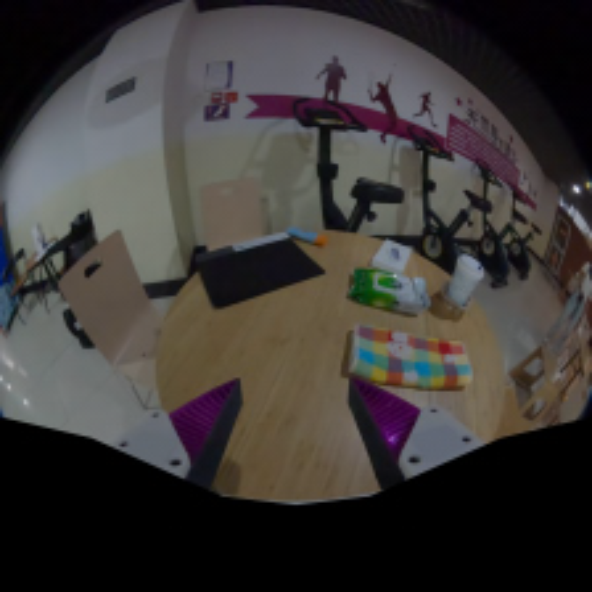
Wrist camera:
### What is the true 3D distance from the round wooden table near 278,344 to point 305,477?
approx 26 centimeters

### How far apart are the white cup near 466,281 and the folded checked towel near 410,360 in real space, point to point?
I'd say 28 centimeters.

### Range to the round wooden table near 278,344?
About 45 centimeters from the camera.

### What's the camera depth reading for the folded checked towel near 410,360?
Its depth is about 42 centimeters.

